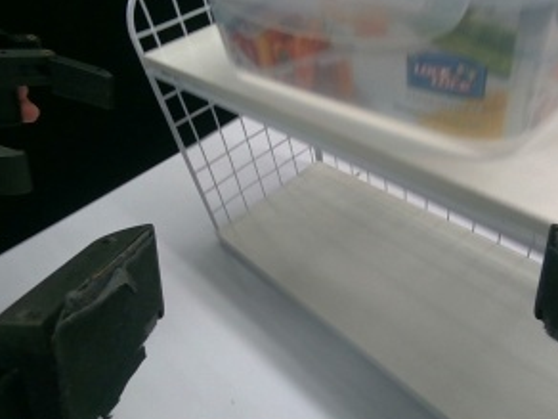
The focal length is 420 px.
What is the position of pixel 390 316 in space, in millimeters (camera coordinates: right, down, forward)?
(88, 84, 319)

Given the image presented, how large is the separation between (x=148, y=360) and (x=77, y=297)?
32.6 cm

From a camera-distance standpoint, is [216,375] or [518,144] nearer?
[518,144]

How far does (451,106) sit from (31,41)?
27.4 centimetres

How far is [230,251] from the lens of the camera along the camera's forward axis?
43.8cm

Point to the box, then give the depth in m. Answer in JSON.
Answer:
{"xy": [406, 54], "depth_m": 0.147}

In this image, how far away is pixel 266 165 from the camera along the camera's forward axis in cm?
53.4

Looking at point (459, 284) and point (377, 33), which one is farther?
point (459, 284)

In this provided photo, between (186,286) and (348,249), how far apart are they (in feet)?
0.536

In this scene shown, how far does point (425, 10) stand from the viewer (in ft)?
0.418

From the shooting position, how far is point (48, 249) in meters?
0.510

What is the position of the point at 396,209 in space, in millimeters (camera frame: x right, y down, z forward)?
(117, 0, 405)

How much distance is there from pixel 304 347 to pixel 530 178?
9.55 inches

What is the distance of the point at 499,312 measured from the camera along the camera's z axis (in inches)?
11.74

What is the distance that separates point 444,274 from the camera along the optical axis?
1.099 feet

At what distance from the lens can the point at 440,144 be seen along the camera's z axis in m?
0.158

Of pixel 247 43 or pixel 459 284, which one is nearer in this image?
pixel 247 43

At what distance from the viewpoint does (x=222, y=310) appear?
383mm
